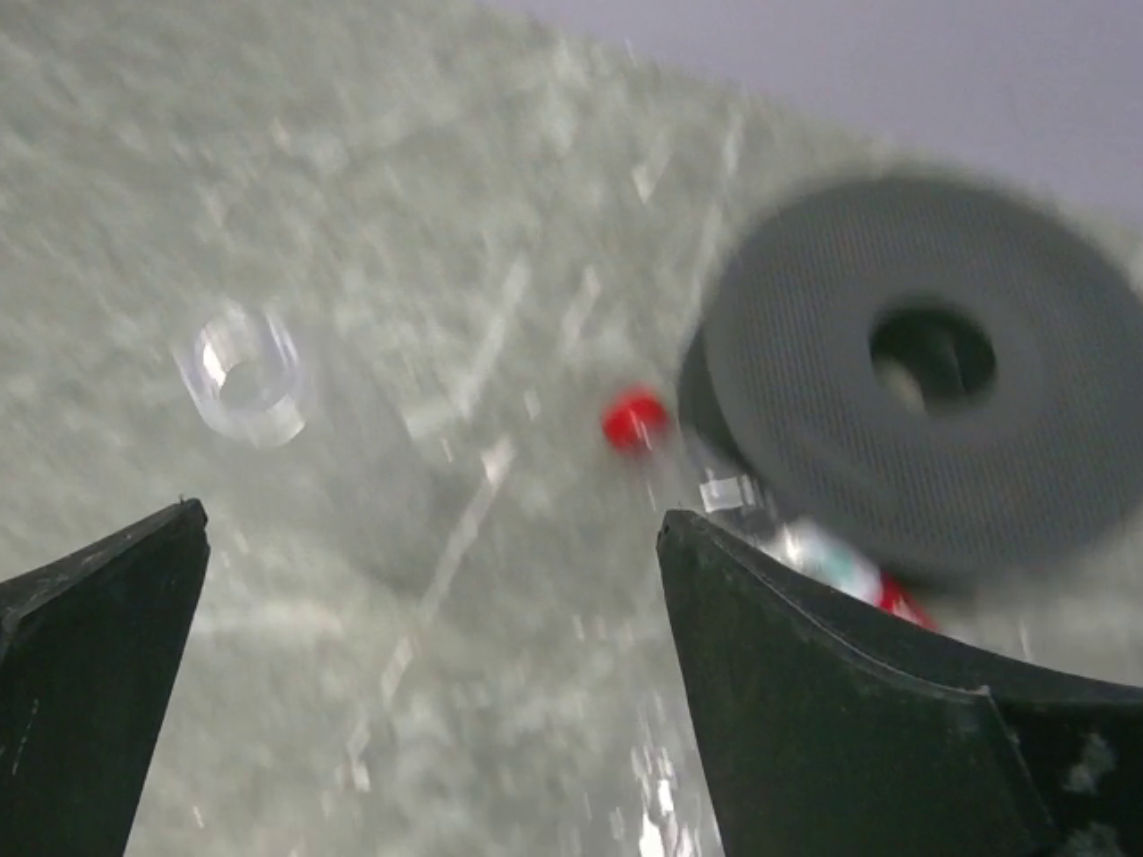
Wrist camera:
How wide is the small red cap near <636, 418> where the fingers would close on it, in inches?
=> I'd estimate 1.3 in.
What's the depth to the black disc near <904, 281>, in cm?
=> I'd say 35.6 cm.
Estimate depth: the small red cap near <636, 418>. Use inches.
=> Somewhere near 14.9 in.
